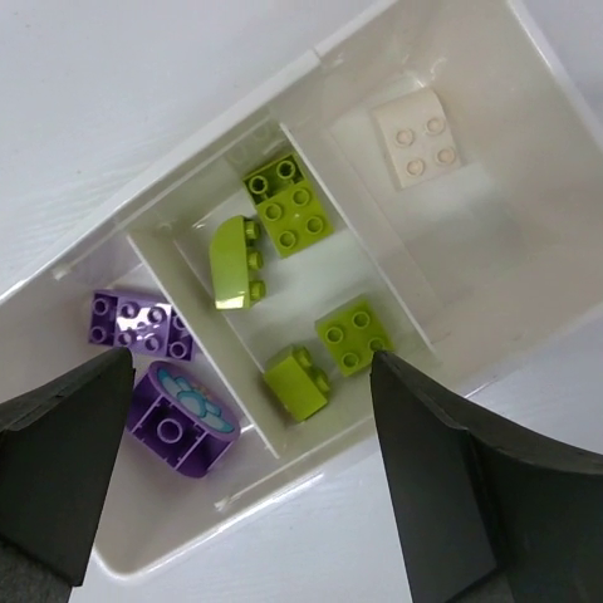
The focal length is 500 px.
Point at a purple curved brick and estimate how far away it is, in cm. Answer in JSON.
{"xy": [189, 427], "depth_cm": 25.9}
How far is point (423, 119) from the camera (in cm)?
24.7
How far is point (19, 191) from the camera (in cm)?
30.1
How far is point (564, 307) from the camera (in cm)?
19.3
